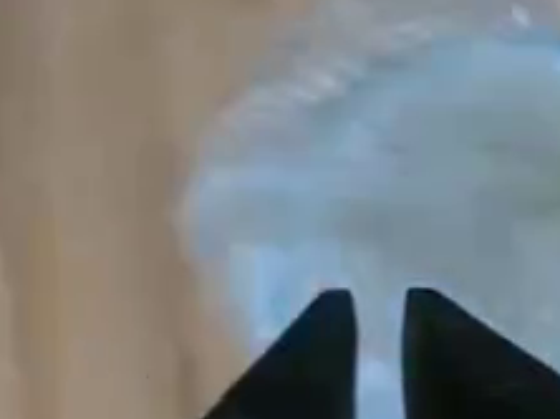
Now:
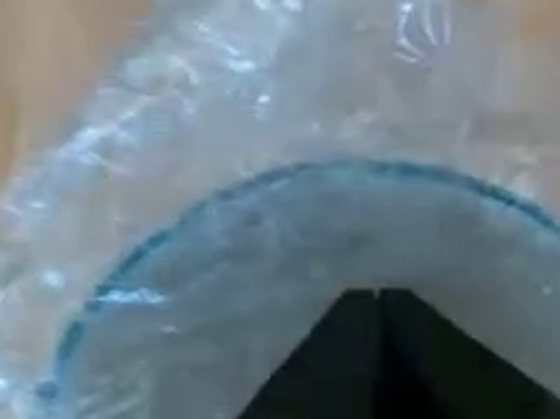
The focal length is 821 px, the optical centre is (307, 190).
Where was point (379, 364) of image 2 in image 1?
on the gripper
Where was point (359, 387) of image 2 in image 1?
on the gripper
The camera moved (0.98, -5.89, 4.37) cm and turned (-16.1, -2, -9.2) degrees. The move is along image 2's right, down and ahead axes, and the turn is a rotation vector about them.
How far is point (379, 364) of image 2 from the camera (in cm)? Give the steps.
Match in image 1: it moves with the camera, so can't triangulate
Depth ≈ 8.3 cm
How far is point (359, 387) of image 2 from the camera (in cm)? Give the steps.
Match in image 1: it moves with the camera, so can't triangulate
Depth ≈ 7.5 cm
